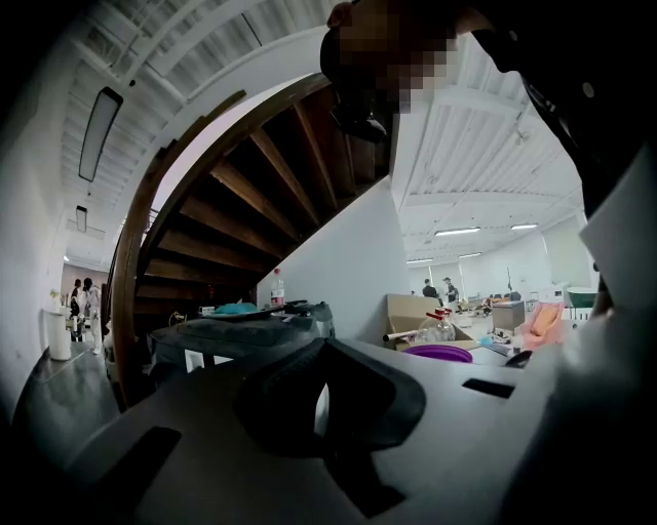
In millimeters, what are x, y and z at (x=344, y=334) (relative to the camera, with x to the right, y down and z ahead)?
(202, 755, 1513)

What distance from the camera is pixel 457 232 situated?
2.896 m

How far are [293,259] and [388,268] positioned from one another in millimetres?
1051

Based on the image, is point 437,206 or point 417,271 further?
point 417,271

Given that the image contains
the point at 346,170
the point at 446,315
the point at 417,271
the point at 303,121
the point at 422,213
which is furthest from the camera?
the point at 417,271

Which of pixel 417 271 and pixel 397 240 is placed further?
pixel 417 271

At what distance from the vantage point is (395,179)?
1549 mm

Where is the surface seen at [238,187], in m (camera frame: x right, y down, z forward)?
(-0.513, -0.449, 0.800)

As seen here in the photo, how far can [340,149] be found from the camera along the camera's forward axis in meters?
1.033

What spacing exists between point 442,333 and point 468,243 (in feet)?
16.431

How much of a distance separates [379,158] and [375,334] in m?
1.863

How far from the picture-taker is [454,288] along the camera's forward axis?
432.0 cm

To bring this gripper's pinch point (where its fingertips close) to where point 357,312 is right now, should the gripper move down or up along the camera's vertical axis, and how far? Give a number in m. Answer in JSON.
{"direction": "down", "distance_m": 0.462}

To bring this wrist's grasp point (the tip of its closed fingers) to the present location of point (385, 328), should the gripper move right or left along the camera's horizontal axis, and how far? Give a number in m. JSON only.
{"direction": "right", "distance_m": 0.605}

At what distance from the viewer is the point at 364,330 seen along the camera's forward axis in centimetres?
148.1

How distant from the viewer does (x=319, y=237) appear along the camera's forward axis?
171.0 cm

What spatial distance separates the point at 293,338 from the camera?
423 mm

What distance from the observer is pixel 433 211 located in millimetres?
2614

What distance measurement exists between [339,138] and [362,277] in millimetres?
1264

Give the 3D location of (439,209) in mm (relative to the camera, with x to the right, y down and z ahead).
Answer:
(2239, -1030, 2528)

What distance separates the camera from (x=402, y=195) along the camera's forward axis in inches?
72.50

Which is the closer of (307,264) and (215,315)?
(215,315)

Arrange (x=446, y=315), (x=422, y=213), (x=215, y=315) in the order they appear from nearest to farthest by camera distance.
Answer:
(x=215, y=315), (x=446, y=315), (x=422, y=213)

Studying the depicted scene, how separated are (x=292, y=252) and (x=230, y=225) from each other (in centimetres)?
82.0

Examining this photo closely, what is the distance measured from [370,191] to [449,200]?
1.574m

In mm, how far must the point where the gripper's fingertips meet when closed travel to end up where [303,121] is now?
1027

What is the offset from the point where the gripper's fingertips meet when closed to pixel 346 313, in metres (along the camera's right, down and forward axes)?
(0.215, 0.477, 1.444)
